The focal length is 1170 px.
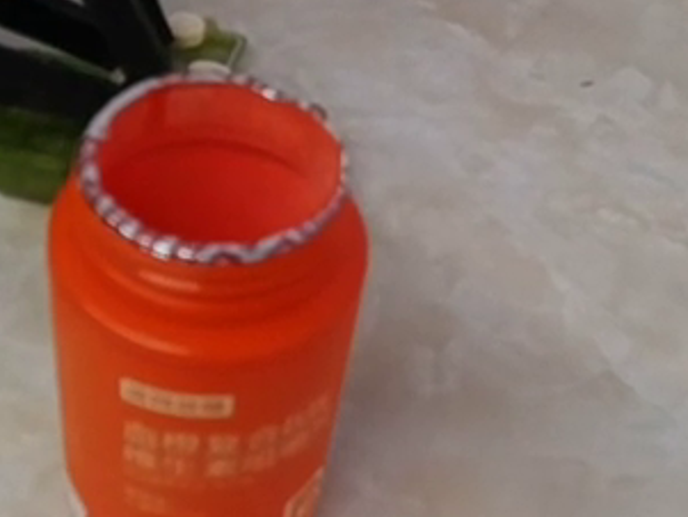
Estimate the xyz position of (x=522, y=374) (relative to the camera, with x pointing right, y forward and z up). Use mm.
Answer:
(44, 287, -29)

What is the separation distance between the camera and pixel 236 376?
178 mm

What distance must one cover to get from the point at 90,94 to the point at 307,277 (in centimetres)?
11.4

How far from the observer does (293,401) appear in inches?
7.43

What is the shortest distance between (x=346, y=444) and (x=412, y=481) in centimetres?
1.7

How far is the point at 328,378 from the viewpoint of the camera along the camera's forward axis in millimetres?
193

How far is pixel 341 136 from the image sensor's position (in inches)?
13.26

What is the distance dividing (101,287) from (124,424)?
1.05 inches

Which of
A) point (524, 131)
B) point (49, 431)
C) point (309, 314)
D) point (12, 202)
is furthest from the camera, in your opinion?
point (524, 131)

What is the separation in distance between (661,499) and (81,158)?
0.543 ft

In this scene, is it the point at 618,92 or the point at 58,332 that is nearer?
the point at 58,332

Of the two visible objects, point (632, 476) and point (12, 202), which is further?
point (12, 202)

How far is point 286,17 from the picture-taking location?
14.59 inches

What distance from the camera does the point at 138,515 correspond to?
21.0 cm

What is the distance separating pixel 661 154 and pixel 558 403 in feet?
0.346

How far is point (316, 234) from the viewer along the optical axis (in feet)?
0.559

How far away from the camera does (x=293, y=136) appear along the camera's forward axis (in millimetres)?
187

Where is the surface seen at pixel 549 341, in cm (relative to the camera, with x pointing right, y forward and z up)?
(5.2, 29.5, -2.1)

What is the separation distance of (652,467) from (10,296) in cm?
16.2

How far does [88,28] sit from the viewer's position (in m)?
0.285

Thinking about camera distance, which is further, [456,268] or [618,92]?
[618,92]

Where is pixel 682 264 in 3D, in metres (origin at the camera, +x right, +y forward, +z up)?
(0.095, 0.320, -0.002)

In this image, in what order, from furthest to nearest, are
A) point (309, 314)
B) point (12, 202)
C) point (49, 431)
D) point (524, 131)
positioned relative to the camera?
point (524, 131) > point (12, 202) > point (49, 431) > point (309, 314)
